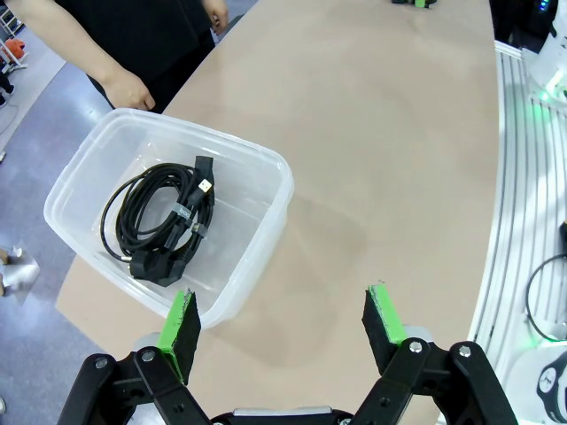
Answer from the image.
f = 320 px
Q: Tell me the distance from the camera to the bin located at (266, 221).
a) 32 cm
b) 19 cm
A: a)
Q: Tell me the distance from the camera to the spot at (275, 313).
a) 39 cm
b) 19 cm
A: a)
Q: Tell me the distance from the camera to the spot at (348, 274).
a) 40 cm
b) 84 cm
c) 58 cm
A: a)
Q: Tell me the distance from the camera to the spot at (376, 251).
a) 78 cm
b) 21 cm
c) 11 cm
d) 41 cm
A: d)
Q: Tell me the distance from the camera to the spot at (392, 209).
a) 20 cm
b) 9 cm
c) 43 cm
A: c)
